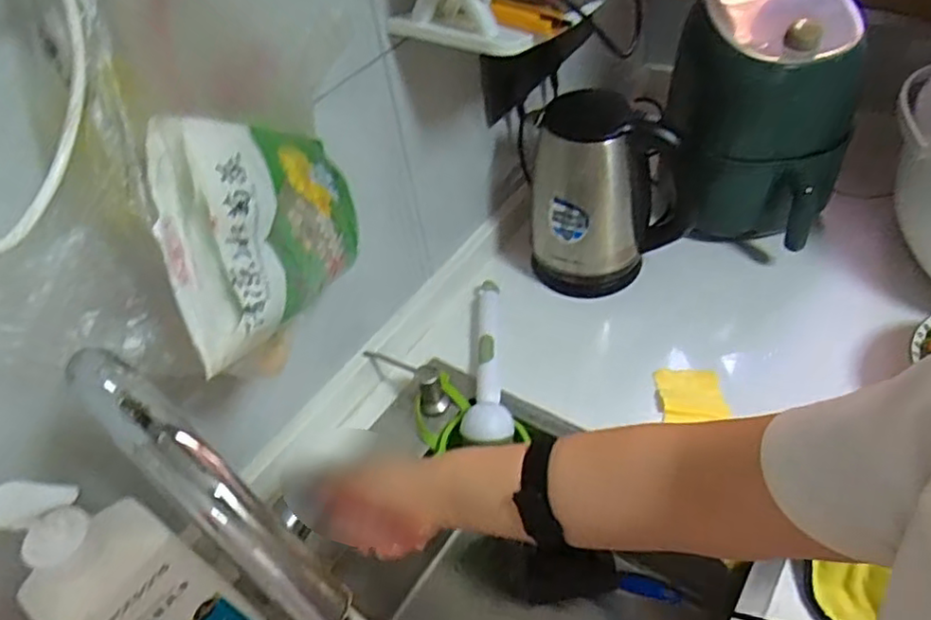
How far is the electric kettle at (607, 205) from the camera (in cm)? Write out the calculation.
Opposite edges: (604, 88), (604, 296)
Physical size ≈ 26.5 cm
Apparent size = 296 − 88 = 208 px
Focal length ≈ 660 px
Depth = focal length × physical size / apparent size = 660 × 26.5 / 208 = 84.1 cm
